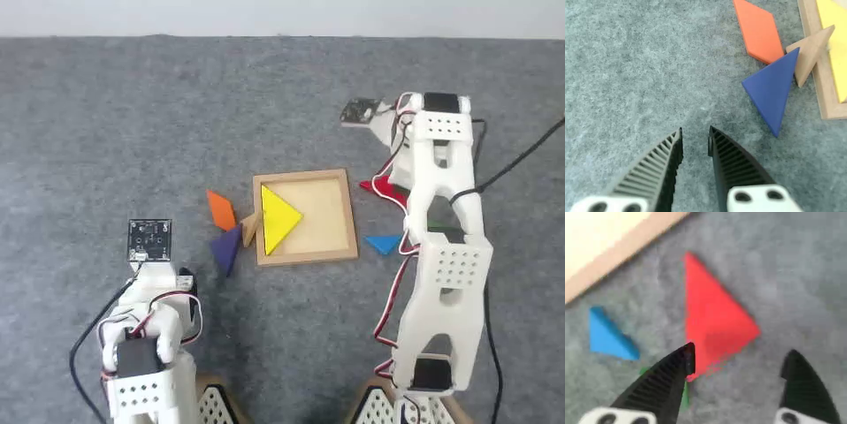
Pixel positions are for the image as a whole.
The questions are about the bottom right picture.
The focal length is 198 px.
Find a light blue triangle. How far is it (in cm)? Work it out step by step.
Pixel: (607, 338)
Edge pixels: (595, 351), (619, 329)
Span in the image = √((619 − 595)² + (351 − 329)²) = 33 px
Physical span ≈ 2.3 cm
Distance = focal length × physical span ÷ span in the image = 198 × 2.3 ÷ 33 = 13.8 cm
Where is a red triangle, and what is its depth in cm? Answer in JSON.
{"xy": [715, 322], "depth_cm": 13.7}
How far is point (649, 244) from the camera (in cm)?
11.9
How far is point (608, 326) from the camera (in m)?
0.136
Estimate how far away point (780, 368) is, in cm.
15.8
